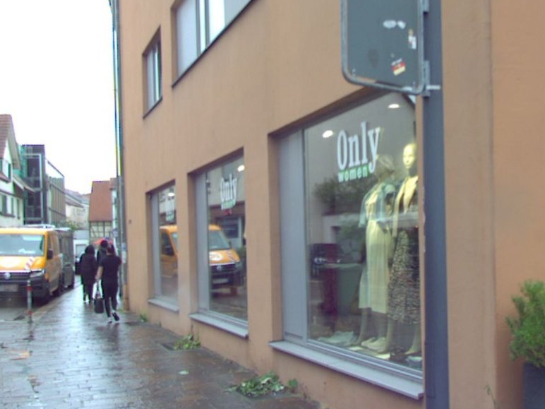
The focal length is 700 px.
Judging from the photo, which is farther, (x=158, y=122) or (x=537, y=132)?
(x=158, y=122)

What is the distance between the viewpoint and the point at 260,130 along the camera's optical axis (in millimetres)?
7875

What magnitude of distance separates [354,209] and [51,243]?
17.0 m

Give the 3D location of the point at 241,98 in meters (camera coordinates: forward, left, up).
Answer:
(8.56, 0.39, 1.23)

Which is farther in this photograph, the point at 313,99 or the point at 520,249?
the point at 313,99

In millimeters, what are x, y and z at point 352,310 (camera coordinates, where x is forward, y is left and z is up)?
(7387, -834, -1087)

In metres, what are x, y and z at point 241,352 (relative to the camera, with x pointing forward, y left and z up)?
(8.68, 0.40, -1.79)

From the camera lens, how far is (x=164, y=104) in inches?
502

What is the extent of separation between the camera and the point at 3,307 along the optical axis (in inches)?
765

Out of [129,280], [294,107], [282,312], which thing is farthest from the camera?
[129,280]

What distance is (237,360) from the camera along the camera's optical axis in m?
8.75

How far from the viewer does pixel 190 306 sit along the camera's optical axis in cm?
1117

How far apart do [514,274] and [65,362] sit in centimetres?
710

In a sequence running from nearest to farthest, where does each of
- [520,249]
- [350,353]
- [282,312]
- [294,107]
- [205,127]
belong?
[520,249] → [350,353] → [294,107] → [282,312] → [205,127]

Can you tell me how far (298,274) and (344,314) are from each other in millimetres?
939

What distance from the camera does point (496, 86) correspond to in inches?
161

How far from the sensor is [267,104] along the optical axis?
25.2 feet

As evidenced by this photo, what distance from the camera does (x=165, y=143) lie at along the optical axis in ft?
41.9

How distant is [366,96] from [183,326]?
680 cm

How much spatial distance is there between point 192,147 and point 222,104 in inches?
67.0

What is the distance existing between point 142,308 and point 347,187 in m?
8.95

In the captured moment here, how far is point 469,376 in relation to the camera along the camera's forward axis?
11764 millimetres

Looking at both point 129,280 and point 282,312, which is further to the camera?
point 129,280
